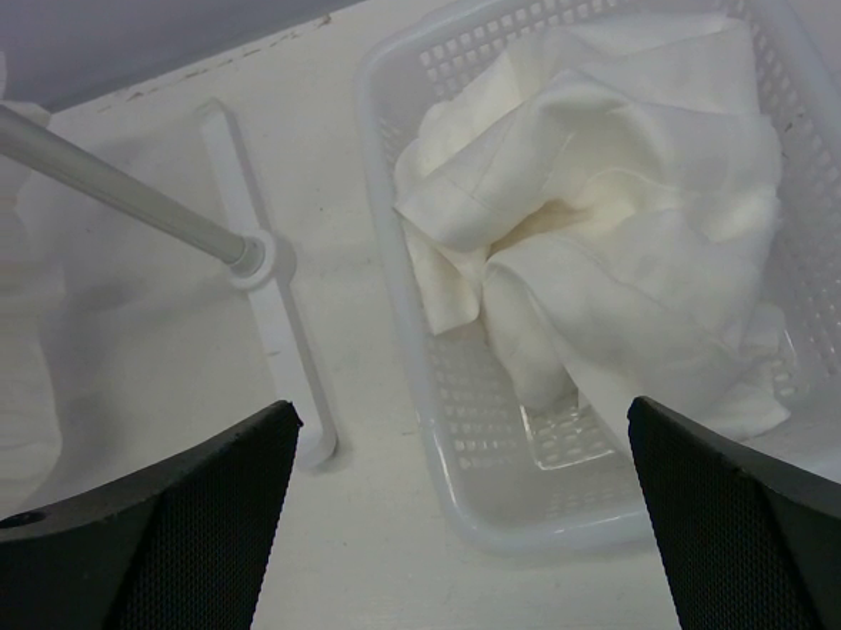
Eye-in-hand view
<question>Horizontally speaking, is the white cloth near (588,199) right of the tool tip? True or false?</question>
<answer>true</answer>
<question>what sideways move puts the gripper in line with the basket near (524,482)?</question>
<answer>37 mm right</answer>
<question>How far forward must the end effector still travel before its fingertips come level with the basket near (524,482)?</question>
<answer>72 mm</answer>
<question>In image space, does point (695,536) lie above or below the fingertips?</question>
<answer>below</answer>
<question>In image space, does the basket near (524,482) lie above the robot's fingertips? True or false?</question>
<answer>false</answer>
